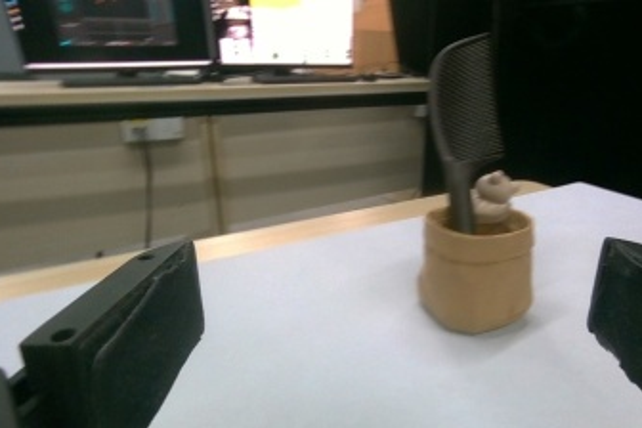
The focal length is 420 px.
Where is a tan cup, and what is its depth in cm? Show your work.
Position in the image: (476, 291)
Endpoints: (421, 271), (530, 271)
Span in pixels = 530 − 421 = 109 px
Actual span ≈ 7.6 cm
Distance from the camera = focal length × actual span / span in pixels = 420 × 7.6 / 109 = 29.3 cm
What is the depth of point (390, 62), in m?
2.330
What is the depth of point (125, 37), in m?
1.479
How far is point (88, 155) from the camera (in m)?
1.236
